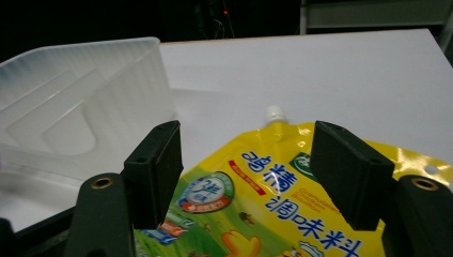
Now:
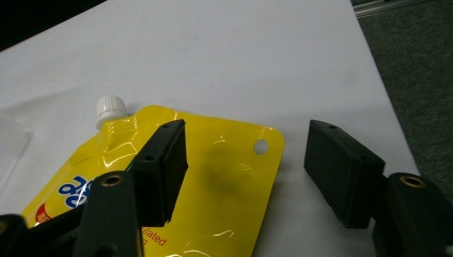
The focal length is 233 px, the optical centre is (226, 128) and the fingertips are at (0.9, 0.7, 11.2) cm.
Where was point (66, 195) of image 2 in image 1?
[247, 161]
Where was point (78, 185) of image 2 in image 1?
[253, 157]
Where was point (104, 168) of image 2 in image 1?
[276, 152]
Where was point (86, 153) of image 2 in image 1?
[252, 139]
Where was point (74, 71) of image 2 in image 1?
[212, 79]
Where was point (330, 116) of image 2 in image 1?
out of view
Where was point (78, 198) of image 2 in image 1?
[255, 166]
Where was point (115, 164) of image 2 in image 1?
[287, 153]
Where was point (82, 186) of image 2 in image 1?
[256, 159]
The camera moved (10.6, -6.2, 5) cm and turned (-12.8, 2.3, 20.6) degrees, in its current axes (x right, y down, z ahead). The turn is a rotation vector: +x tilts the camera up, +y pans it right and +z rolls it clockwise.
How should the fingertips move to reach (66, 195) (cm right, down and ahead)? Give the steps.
In image 1: (247, 161)
Lens distortion: small
With the camera's turn undone = (247, 161) rotated by (12.8, -2.3, -20.6) degrees = (239, 102)
Parallax in x = 239 - 66 = 173 px
Pixels from centre = 239 - 226 = 13 px
Depth = (focal length * move right - pixels from centre * move ahead) / parallax = (233 * 10.6 - 13 * 5) / 173 = (2469.8 - 65) / 173 = 2404.8 / 173 = 13.9 cm
Right of the camera = (x - centre x) * depth / focal length = (66 - 226) * 13.9 / 233 = -9.5 cm
Down from the camera = (y - centre y) * depth / focal length = (195 - 128) * 13.9 / 233 = 4.0 cm
From the fingertips = (right, down, depth) - fingertips = (-9.5, 4.0, 13.9) - (0.9, 0.7, 11.2) = (-10.4, 3.3, 2.7) cm
Is that point where the fingertips would close? no
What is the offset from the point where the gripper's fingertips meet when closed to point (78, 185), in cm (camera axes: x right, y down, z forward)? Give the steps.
In image 1: (253, 157)
Lens distortion: small
With the camera's turn undone = (253, 157) rotated by (12.8, -2.3, -20.6) degrees = (243, 96)
Parallax in x = 243 - 78 = 165 px
Pixels from centre = 243 - 226 = 17 px
Depth = (focal length * move right - pixels from centre * move ahead) / parallax = (233 * 10.6 - 17 * 5) / 165 = (2469.8 - 85) / 165 = 2384.8 / 165 = 14.5 cm
Right of the camera = (x - centre x) * depth / focal length = (78 - 226) * 14.5 / 233 = -9.2 cm
Down from the camera = (y - centre y) * depth / focal length = (185 - 128) * 14.5 / 233 = 3.5 cm
From the fingertips = (right, down, depth) - fingertips = (-9.2, 3.5, 14.5) - (0.9, 0.7, 11.2) = (-10.1, 2.8, 3.3) cm
Is that point where the fingertips would close? no
